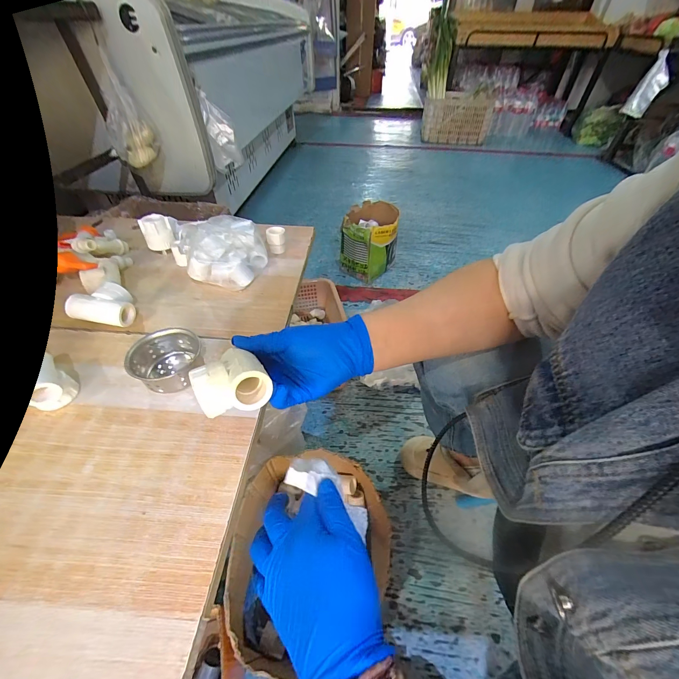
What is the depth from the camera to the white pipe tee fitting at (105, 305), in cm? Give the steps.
Edge pixels: (64, 302), (136, 315)
Actual size across the line of sight ~ 9.7 cm
Size in pixels = sqrt((136 - 64)**2 + (315 - 302)**2) = 73 px
Focal length ~ 310 px
Distance from the camera = focal length * actual size / size in pixels = 310 * 9.7 / 73 = 41.2 cm
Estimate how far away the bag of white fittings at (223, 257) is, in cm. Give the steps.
Edge pixels: (181, 250), (267, 250)
Actual size across the line of sight ~ 13.8 cm
Size in pixels = 267 - 181 = 86 px
Distance from the camera = focal length * actual size / size in pixels = 310 * 13.8 / 86 = 49.7 cm
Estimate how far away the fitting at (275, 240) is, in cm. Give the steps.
Edge pixels: (275, 226), (275, 254)
Actual size across the line of sight ~ 5.2 cm
Size in pixels = 254 - 226 = 28 px
Distance from the camera = focal length * actual size / size in pixels = 310 * 5.2 / 28 = 57.6 cm
